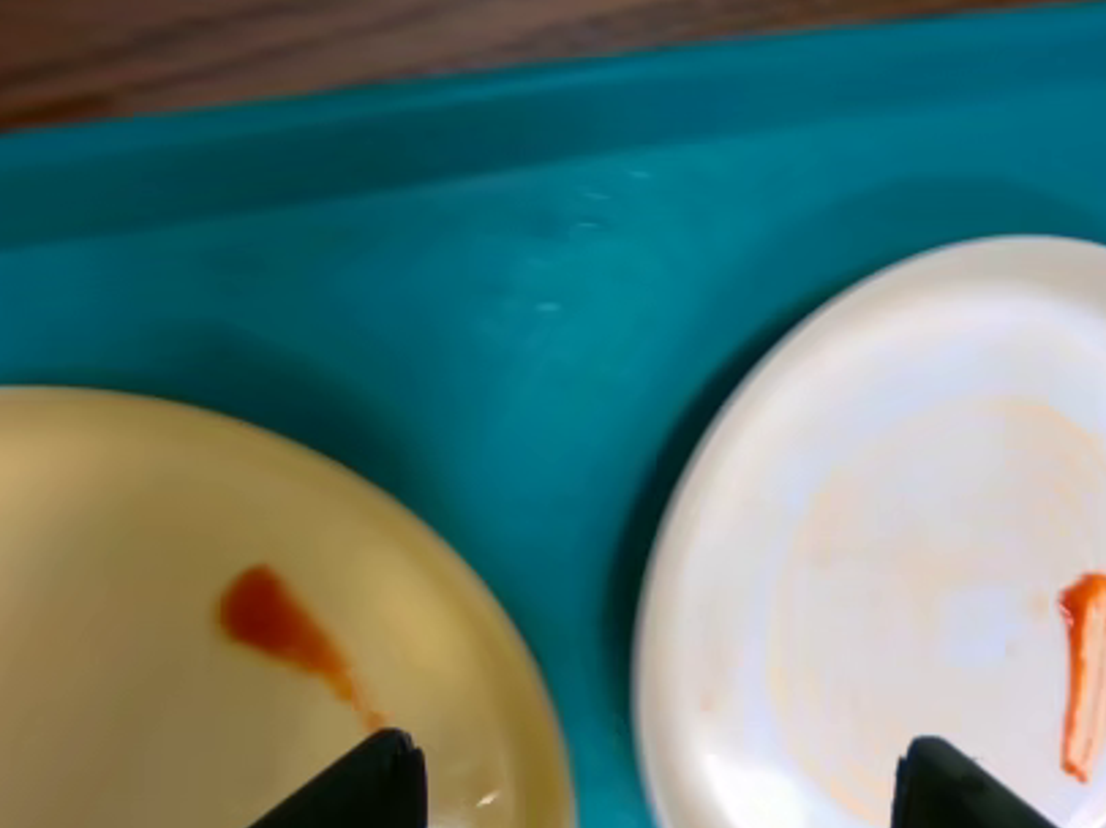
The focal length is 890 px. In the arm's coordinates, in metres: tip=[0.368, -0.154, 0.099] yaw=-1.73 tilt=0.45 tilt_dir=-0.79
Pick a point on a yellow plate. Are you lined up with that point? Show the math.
Yellow plate: pixel (58, 655)
Going straight down, the gripper lands at: (525, 569)
Gap right in the picture ~ -0.091 m
Gap up in the picture ~ -0.013 m
Picture right, in the arm's axes = (cos(yaw), sin(yaw)) = (cos(-1.73), sin(-1.73)) = (-0.159, -0.987)
Picture up, in the arm's axes = (-sin(yaw), cos(yaw)) = (0.987, -0.159)
Move = gap right * picture right + gap up * picture up = -0.091 * (-0.159, -0.987) + (-0.013) * (0.987, -0.159) = (0.002, 0.092) m
New position = tip + move = (0.368, -0.154) + (0.002, 0.092) = (0.370, -0.062) m
Distance to move = sqrt(0.002**2 + 0.092**2) = 0.092 m
Lined up (within 0.02 m)? 0.092 >= 0.02, so no
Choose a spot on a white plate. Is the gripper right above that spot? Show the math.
White plate: pixel (960, 573)
Going straight down, the gripper lands at: (525, 569)
Gap right in the picture ~ 0.108 m
Gap up in the picture ~ -0.006 m
Picture right, in the arm's axes = (cos(yaw), sin(yaw)) = (cos(-1.73), sin(-1.73)) = (-0.159, -0.987)
Picture up, in the arm's axes = (-sin(yaw), cos(yaw)) = (0.987, -0.159)
Move = gap right * picture right + gap up * picture up = 0.108 * (-0.159, -0.987) + (-0.006) * (0.987, -0.159) = (-0.023, -0.106) m
New position = tip + move = (0.368, -0.154) + (-0.023, -0.106) = (0.345, -0.260) m
Distance to move = sqrt((-0.023)**2 + (-0.106)**2) = 0.108 m
Lined up (within 0.02 m)? 0.108 >= 0.02, so no
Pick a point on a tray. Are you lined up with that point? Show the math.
Tray: pixel (576, 271)
Going straight down, the gripper lands at: (525, 569)
Gap right in the picture ~ 0.012 m
Gap up in the picture ~ 0.066 m
Picture right, in the arm's axes = (cos(yaw), sin(yaw)) = (cos(-1.73), sin(-1.73)) = (-0.159, -0.987)
Picture up, in the arm's axes = (-sin(yaw), cos(yaw)) = (0.987, -0.159)
Move = gap right * picture right + gap up * picture up = 0.012 * (-0.159, -0.987) + 0.066 * (0.987, -0.159) = (0.063, -0.022) m
New position = tip + move = (0.368, -0.154) + (0.063, -0.022) = (0.431, -0.176) m
Distance to move = sqrt(0.063**2 + (-0.022)**2) = 0.067 m
Lined up (within 0.02 m)? 0.067 >= 0.02, so no
